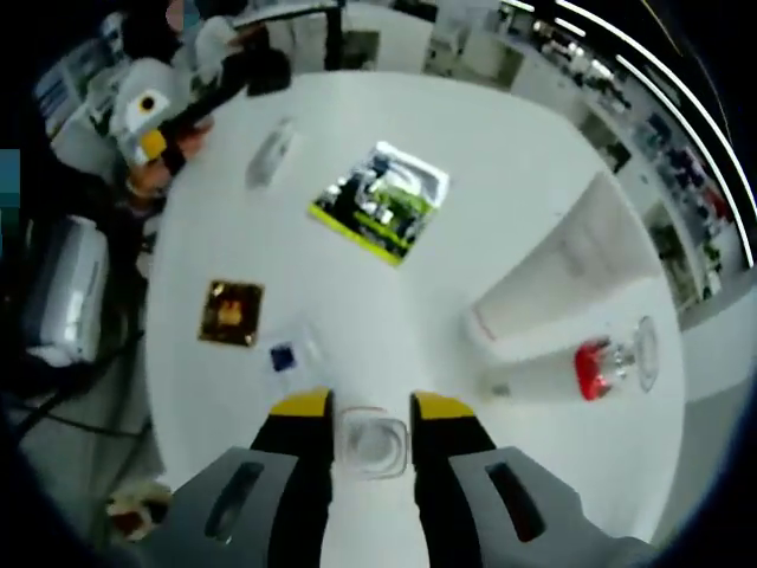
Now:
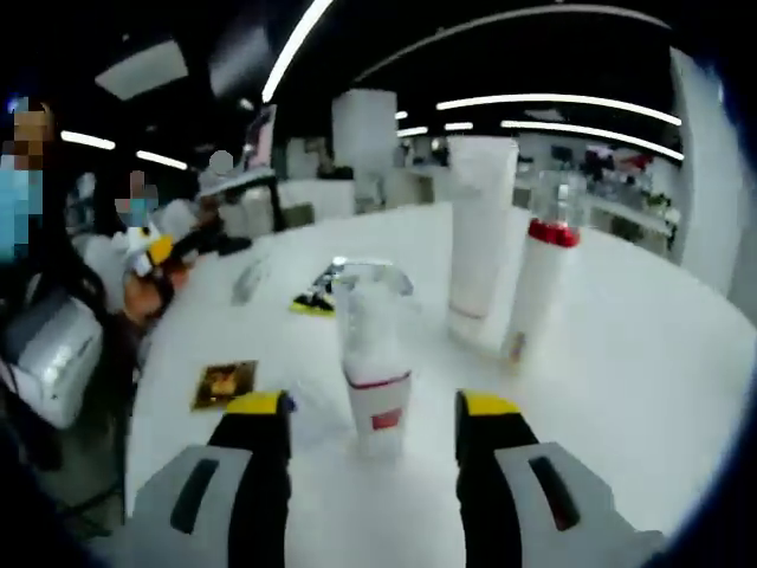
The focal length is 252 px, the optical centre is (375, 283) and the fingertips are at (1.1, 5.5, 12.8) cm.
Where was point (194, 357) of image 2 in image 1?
[201, 267]
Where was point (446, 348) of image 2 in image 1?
[449, 342]
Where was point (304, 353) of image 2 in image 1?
[313, 289]
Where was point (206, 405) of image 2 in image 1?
[214, 339]
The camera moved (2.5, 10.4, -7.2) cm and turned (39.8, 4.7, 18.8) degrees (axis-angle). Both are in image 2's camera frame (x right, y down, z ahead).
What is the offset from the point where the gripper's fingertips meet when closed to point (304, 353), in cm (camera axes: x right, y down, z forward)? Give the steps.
Same point in image 1: (313, 289)
Lens distortion: small
Corrected for the turn = (313, 289) rotated by (-39.8, -4.7, -18.8) degrees = (307, 541)
Parallax in y = 541 − 353 = 188 px
Pixels from centre = 541 − 283 = 258 px
Depth = (focal length × move down − pixels from centre × move ahead) ÷ parallax = (252 × 10.4 − 258 × (-7.2)) ÷ 188 = (2620.8 − (-1857.6)) ÷ 188 = 4478.4 ÷ 188 = 23.8 cm
Right of the camera ≈ -7.0 cm
Down from the camera ≈ 7.0 cm
Offset = (right, down, depth) − fingertips = (-7.0, 7.0, 23.8) − (1.1, 5.5, 12.8) = (-8.1, 1.5, 11.0) cm
Is that point where the fingertips would close? no
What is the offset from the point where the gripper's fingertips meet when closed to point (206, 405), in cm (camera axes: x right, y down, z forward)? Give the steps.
Same point in image 1: (214, 339)
Lens distortion: noticeable, but triangulation still works here
Corrected for the turn = (214, 339) rotated by (-39.8, -4.7, -18.8) degrees = (131, 760)
Parallax in y = 760 − 405 = 355 px
Pixels from centre = 760 − 283 = 477 px
Depth = (focal length × move down − pixels from centre × move ahead) ÷ parallax = (252 × 10.4 − 477 × (-7.2)) ÷ 355 = (2620.8 − (-3434.4)) ÷ 355 = 6055.2 ÷ 355 = 17.1 cm
Right of the camera ≈ -15.4 cm
Down from the camera ≈ 11.1 cm
Offset = (right, down, depth) − fingertips = (-15.4, 11.1, 17.1) − (1.1, 5.5, 12.8) = (-16.5, 5.6, 4.3) cm
Is that point where the fingertips would close? no
